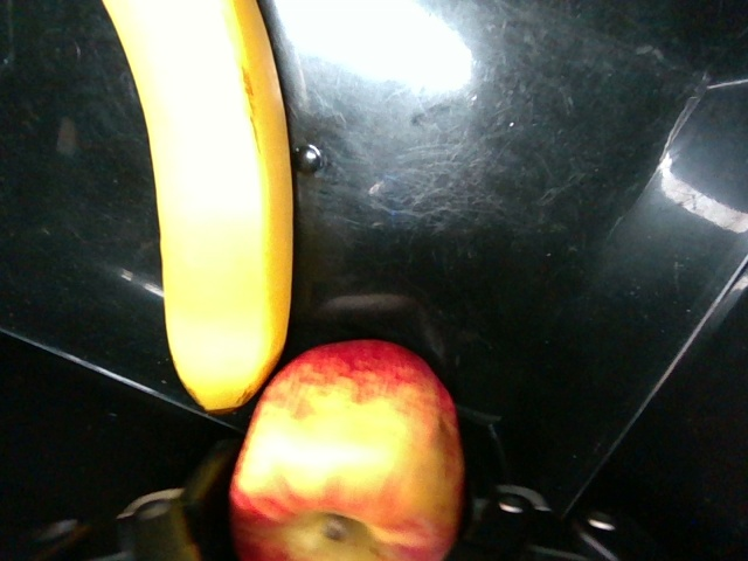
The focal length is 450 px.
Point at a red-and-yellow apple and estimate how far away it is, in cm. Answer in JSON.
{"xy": [345, 456], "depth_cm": 11.1}
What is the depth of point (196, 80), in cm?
11.3
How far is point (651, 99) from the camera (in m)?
0.141
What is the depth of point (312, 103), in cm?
14.5
